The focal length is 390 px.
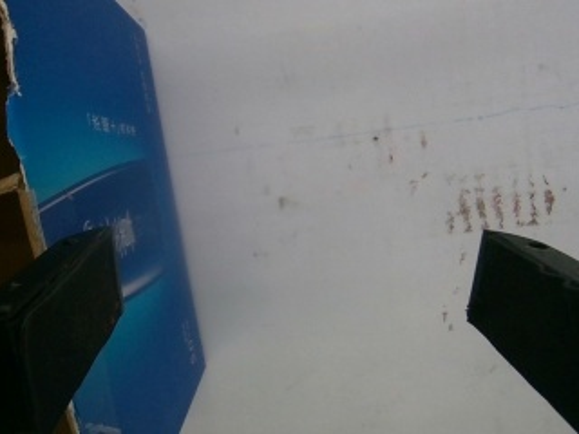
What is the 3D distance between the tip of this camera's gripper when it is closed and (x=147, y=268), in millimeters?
117

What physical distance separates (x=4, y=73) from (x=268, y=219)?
0.20 meters

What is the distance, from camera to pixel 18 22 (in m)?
0.12

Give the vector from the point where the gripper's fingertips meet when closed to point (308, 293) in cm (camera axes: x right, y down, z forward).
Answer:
(1.4, 4.8, 17.5)

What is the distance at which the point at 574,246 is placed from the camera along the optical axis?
288 mm

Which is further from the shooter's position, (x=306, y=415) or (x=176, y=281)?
(x=306, y=415)

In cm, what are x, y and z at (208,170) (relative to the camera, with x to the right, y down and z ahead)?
(-5.7, -3.2, 27.2)

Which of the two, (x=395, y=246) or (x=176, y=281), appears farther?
(x=395, y=246)

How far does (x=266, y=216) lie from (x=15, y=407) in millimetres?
226

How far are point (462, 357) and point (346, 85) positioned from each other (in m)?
0.21

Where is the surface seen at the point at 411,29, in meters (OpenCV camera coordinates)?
(0.079, -0.122, 0.262)

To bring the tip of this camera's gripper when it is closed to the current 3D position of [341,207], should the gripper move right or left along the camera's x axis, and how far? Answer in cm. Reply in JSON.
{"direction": "right", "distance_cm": 3.6}

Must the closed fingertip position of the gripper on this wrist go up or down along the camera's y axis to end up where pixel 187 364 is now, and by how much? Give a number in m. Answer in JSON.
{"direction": "down", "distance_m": 0.089}

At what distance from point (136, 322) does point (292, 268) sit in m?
0.13

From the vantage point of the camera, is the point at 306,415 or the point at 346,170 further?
the point at 306,415

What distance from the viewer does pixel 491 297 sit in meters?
0.09

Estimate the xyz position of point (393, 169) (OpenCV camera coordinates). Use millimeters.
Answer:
(70, -33, 276)

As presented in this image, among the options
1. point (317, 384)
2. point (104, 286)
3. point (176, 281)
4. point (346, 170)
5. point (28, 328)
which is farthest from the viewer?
point (317, 384)

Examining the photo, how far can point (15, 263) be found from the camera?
228 millimetres

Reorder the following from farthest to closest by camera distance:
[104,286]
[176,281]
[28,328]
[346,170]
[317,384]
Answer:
[317,384], [346,170], [176,281], [104,286], [28,328]

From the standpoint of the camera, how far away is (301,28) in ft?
0.85

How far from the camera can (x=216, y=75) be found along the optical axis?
10.33 inches

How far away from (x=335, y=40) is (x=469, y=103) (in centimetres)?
9.8

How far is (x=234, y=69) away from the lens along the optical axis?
262mm

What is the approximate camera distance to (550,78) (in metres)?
0.27

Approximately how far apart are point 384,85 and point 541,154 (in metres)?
0.12

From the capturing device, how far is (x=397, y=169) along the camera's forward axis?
0.28 meters
